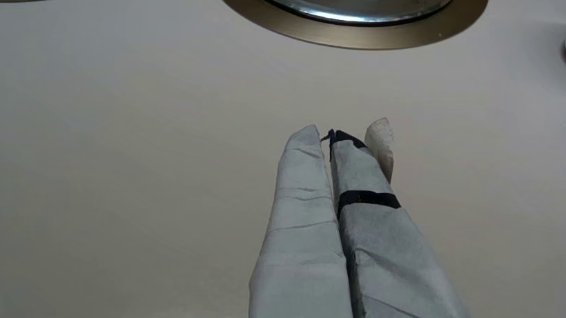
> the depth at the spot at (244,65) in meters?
0.372 m
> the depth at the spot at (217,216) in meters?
0.279 m
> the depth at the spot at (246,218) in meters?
0.279 m
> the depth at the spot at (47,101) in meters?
0.335 m
